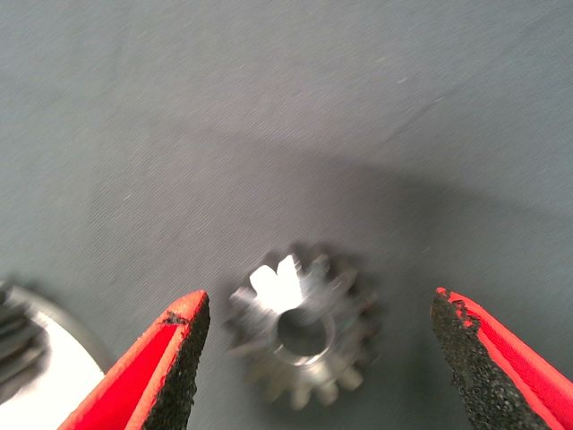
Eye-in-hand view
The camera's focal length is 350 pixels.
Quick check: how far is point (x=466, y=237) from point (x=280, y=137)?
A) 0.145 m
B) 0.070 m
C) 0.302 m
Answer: B
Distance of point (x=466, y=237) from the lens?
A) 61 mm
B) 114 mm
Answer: B
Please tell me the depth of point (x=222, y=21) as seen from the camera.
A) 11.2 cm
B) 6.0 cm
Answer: A
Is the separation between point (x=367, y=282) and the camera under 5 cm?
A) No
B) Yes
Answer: A
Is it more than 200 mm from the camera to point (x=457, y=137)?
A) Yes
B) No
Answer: B
